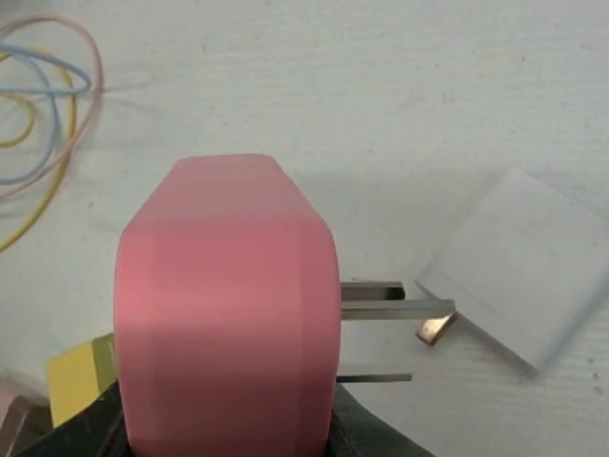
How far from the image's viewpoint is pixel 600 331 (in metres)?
0.244

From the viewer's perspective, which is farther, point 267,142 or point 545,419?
point 267,142

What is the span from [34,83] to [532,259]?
0.308 m

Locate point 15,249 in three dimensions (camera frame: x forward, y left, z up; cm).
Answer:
(35.3, 16.8, -1.2)

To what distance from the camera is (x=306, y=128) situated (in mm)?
311

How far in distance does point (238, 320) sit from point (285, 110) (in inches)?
9.72

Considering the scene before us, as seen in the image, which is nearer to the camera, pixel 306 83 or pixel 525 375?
pixel 525 375

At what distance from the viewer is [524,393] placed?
9.65 inches

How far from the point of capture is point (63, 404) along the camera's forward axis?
281 millimetres

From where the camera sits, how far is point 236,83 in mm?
333

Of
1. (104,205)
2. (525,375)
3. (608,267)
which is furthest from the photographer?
(104,205)

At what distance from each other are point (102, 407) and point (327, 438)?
3.9 cm

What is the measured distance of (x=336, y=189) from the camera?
0.297 m

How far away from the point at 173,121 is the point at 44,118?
0.093m

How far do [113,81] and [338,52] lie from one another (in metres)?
0.132

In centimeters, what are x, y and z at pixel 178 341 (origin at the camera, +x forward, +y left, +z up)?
(8.1, 1.6, -1.5)

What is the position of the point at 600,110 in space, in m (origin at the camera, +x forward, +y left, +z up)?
(0.269, -0.115, 0.046)

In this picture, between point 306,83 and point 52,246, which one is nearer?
point 306,83

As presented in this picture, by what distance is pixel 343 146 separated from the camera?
302mm

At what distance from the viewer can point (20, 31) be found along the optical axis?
40.4cm

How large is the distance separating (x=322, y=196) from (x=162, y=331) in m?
0.221

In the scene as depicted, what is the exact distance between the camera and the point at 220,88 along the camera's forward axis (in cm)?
33.6

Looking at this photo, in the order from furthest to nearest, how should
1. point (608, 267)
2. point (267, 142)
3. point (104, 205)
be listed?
1. point (104, 205)
2. point (267, 142)
3. point (608, 267)
